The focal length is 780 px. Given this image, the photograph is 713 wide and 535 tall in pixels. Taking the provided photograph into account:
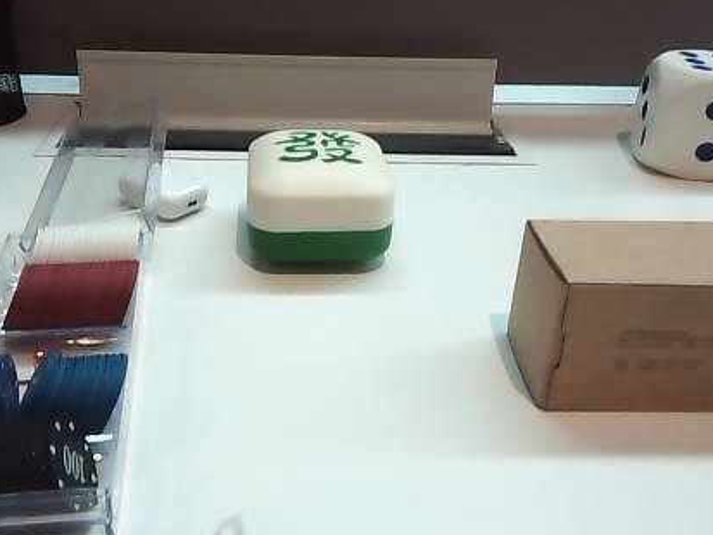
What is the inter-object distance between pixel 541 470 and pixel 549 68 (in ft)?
1.656

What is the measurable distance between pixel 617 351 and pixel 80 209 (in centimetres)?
35.2

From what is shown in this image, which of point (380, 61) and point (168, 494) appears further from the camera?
point (380, 61)

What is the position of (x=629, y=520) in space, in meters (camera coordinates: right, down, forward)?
(0.105, 0.098, 0.313)

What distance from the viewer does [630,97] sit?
0.770m

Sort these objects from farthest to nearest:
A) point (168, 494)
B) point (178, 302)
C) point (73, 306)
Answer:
point (178, 302)
point (73, 306)
point (168, 494)

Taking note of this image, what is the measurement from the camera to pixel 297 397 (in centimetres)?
36.4

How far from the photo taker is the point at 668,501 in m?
0.323

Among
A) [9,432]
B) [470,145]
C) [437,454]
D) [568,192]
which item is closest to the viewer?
[9,432]

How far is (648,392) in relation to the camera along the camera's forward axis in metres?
0.366

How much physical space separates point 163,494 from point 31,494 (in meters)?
0.055

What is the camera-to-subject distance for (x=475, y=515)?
1.018 ft

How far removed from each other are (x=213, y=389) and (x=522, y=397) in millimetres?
146

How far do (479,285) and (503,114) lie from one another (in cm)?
32.2

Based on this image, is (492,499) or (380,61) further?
(380,61)

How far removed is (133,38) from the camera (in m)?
0.701

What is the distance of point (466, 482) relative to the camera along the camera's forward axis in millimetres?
325

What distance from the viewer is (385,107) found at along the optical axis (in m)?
0.711

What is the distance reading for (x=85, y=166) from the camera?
0.581 metres

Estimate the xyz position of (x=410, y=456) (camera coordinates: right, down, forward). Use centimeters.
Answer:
(2.3, 8.0, 33.5)

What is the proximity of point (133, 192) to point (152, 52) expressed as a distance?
0.660ft

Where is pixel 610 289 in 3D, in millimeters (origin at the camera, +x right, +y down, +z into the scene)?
(107, 9, 338)

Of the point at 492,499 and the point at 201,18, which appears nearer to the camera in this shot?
the point at 492,499
